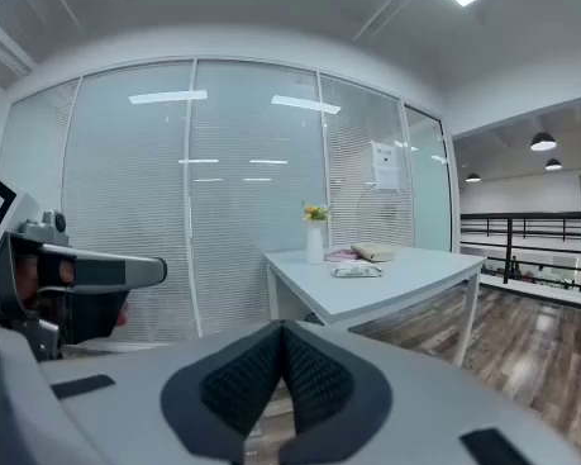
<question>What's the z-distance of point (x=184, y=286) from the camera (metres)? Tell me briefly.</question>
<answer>Around 1.27 metres.</answer>
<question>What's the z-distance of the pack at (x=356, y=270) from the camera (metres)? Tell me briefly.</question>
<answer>Around 0.74 metres.</answer>
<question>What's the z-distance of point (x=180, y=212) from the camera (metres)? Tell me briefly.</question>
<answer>Around 1.25 metres.</answer>
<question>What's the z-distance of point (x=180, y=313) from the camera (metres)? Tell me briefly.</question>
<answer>Around 1.27 metres.</answer>
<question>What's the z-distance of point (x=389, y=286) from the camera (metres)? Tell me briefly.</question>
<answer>Around 0.61 metres.</answer>
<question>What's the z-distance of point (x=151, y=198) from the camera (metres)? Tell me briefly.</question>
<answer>Around 1.17 metres.</answer>
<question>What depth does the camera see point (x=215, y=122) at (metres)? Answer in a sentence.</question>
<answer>I'd estimate 1.28 metres.</answer>
